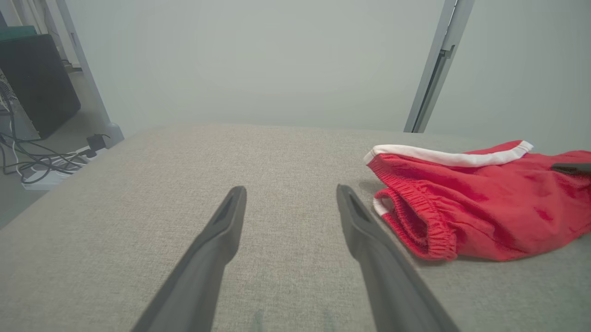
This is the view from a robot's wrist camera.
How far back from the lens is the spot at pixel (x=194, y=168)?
30.4 cm

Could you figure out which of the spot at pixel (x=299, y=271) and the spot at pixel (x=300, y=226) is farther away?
the spot at pixel (x=300, y=226)

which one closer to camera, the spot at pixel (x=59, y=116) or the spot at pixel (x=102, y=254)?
the spot at pixel (x=102, y=254)

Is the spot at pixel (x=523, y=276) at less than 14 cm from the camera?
no

